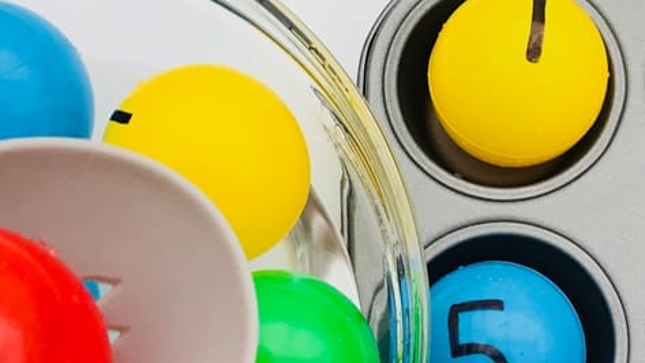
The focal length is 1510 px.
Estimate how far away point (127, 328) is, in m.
0.35
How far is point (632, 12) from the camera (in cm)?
43.5
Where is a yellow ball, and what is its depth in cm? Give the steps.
Location: (222, 146)
Opposite edges: (141, 83), (304, 206)
Span in pixels = √((304 - 141)² + (206 - 83)²) = 204 px
Physical span ≈ 5.1 cm
Depth = focal length × physical span / span in pixels = 1510 × 5.1 / 204 = 37.7 cm
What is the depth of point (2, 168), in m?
0.33
